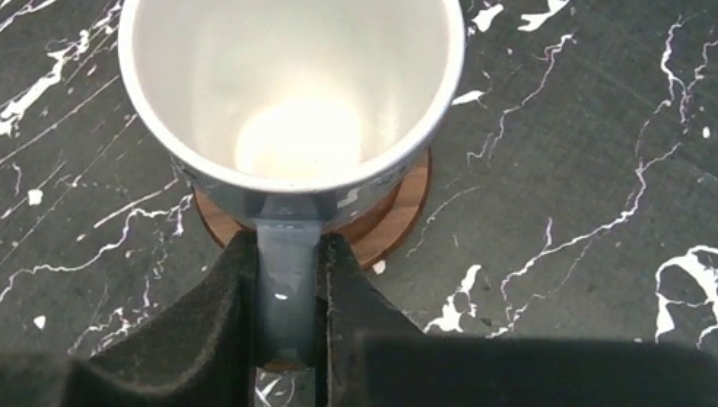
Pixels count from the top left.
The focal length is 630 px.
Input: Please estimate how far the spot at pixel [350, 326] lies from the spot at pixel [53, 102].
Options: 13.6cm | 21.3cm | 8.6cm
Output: 21.3cm
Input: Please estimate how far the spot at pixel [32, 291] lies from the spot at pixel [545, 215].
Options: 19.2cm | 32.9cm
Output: 19.2cm
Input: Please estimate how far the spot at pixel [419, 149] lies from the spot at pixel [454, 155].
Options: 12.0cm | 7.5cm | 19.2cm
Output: 12.0cm
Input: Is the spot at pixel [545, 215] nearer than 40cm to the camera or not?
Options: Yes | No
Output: Yes
